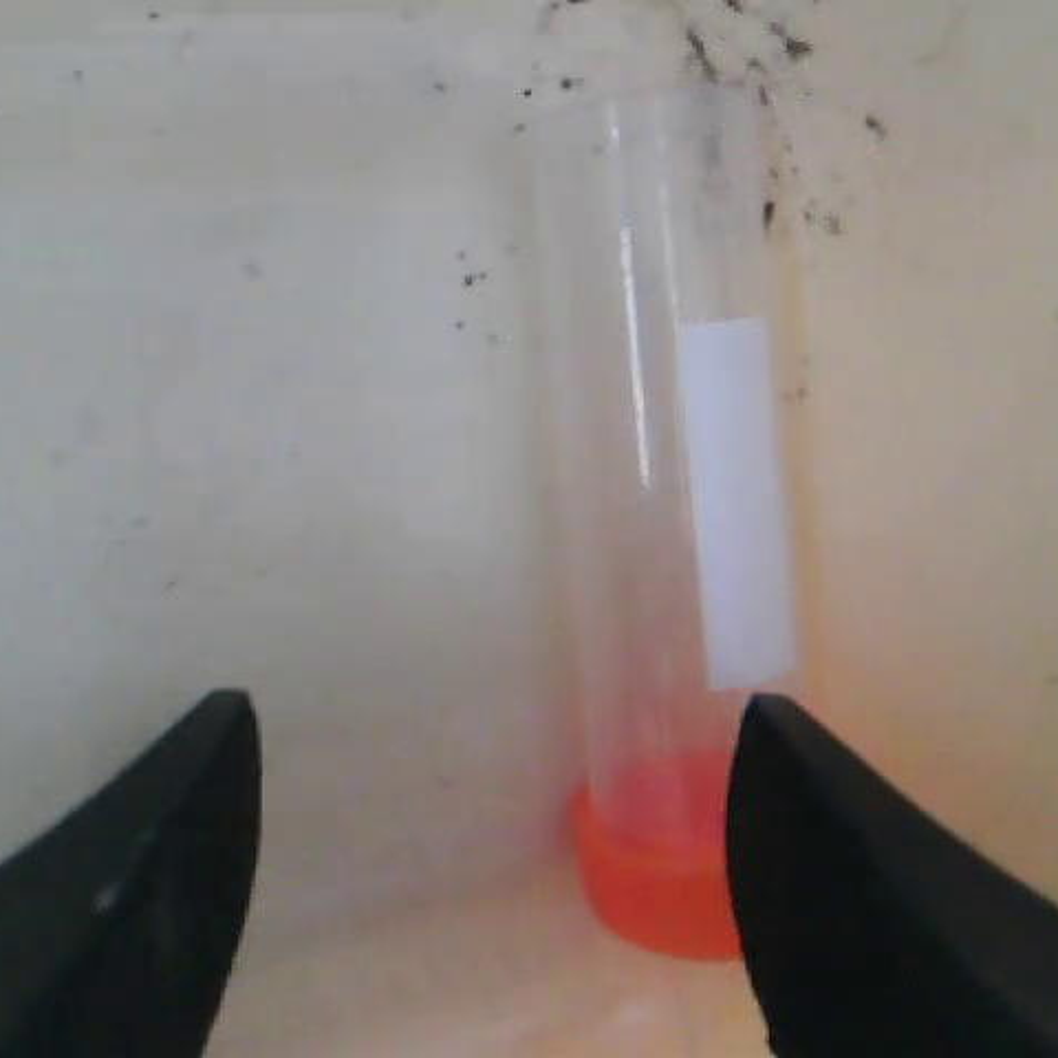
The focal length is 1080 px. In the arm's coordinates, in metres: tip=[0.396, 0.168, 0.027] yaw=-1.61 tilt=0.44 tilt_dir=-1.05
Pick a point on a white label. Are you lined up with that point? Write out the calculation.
White label: at (739, 497)
Spot straight below the gripper: (426, 696)
Error right in the picture: about 0.039 m
Error up in the picture: about 0.029 m
Picture right, in the arm's axes = (cos(yaw), sin(yaw)) = (cos(-1.61), sin(-1.61)) = (-0.039, -0.999)
Picture up, in the arm's axes = (-sin(yaw), cos(yaw)) = (0.999, -0.039)
Move = error right * picture right + error up * picture up = 0.039 * (-0.039, -0.999) + 0.029 * (0.999, -0.039) = (0.027, -0.040) m
Goal = tip + move = (0.396, 0.168) + (0.027, -0.040) = (0.423, 0.128) m
Length of the move = sqrt(0.027^2 + (-0.040)^2) = 0.048 m
Lined up (within 0.02 m)? 0.048 >= 0.02, so no
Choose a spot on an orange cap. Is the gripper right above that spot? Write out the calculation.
Orange cap: at (660, 869)
Spot straight below the gripper: (426, 696)
Error right in the picture: about 0.027 m
Error up in the picture: about -0.020 m
Picture right, in the arm's axes = (cos(yaw), sin(yaw)) = (cos(-1.61), sin(-1.61)) = (-0.039, -0.999)
Picture up, in the arm's axes = (-sin(yaw), cos(yaw)) = (0.999, -0.039)
Move = error right * picture right + error up * picture up = 0.027 * (-0.039, -0.999) + (-0.020) * (0.999, -0.039) = (-0.021, -0.026) m
Goal = tip + move = (0.396, 0.168) + (-0.021, -0.026) = (0.375, 0.142) m
Length of the move = sqrt((-0.021)^2 + (-0.026)^2) = 0.033 m
Lined up (within 0.02 m)? 0.033 >= 0.02, so no
